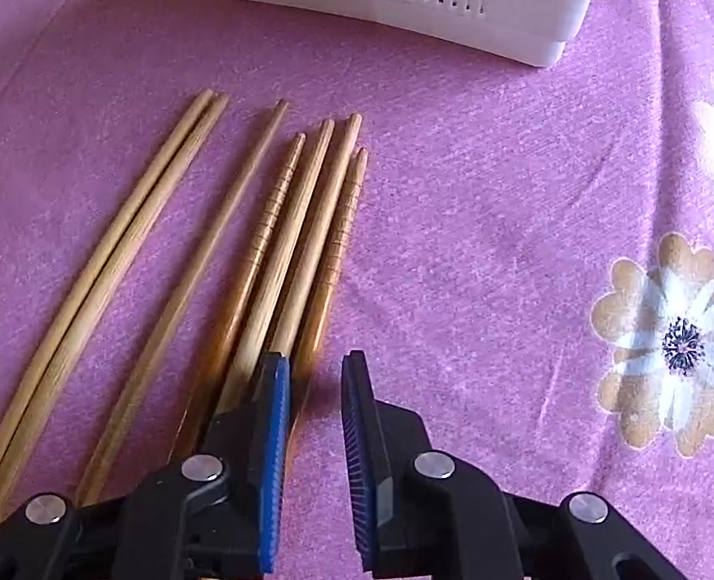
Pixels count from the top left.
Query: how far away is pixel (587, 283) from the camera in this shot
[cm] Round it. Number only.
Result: 13
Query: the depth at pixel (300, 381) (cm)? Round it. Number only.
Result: 13
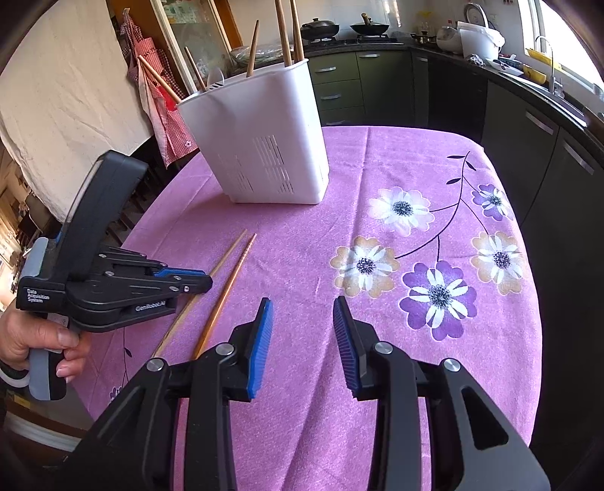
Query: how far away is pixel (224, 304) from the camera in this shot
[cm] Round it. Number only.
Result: 21
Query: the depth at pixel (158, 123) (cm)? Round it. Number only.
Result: 92
